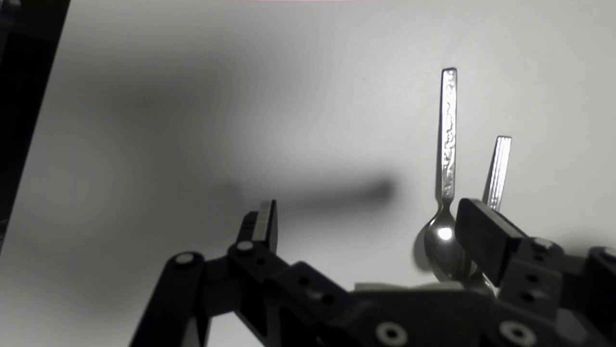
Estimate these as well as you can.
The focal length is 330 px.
Which object, the spot at (35, 315) or the spot at (442, 305), has more distance to the camera? Answer in JSON. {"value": "spot at (35, 315)"}
Where in the image do you see the longer spoon, and how far from the camera (in centimeters)? Answer in JSON. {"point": [448, 135], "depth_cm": 20}
Estimate the distance between the camera and the spot at (400, 305). [centimeters] Round it. Answer in JSON. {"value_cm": 9}
Locate a shorter spoon with one point. Answer in JSON. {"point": [499, 168]}
